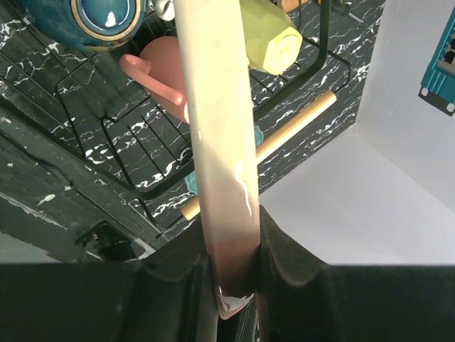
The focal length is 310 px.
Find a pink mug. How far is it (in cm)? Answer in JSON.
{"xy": [153, 69], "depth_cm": 36.5}
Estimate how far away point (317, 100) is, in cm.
39.9
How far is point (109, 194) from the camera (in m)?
0.57
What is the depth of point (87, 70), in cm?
38.3
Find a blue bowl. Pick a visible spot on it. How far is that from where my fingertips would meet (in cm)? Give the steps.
Where the fingertips would meet: pixel (236, 210), depth ≈ 14.9 cm
Blue bowl: pixel (91, 25), depth ≈ 26.5 cm
Forward = object depth - fingertip depth = 26.5 - 14.9 = 11.6 cm
Right of the fingertips ≈ -12.9 cm
Down from the fingertips ≈ -14.7 cm
Total distance = √(forward² + right² + down²) = √(11.6² + (-12.9)² + (-14.7)²) = 22.7 cm
